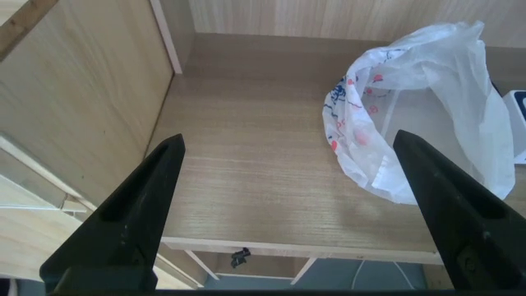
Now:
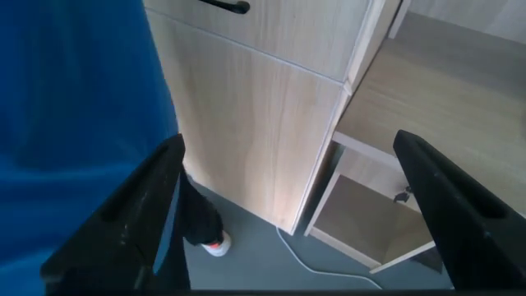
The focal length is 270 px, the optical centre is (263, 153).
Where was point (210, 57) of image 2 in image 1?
out of view
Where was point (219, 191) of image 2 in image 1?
hidden
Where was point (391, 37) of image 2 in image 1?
[179, 72]
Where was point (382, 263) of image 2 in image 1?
[290, 273]
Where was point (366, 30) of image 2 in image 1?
out of view
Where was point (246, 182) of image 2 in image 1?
hidden
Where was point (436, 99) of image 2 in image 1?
[232, 136]
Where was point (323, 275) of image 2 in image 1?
out of view
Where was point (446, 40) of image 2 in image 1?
[240, 56]
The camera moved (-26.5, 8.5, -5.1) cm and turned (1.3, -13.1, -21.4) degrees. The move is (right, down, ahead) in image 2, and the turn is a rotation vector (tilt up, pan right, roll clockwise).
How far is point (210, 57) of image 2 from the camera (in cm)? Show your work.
Same point in image 1: out of view, so can't triangulate
Depth by eye ≈ 45.7 cm
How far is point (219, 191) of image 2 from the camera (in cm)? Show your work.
Same point in image 1: hidden, so can't triangulate
Depth by eye ≈ 100.0 cm
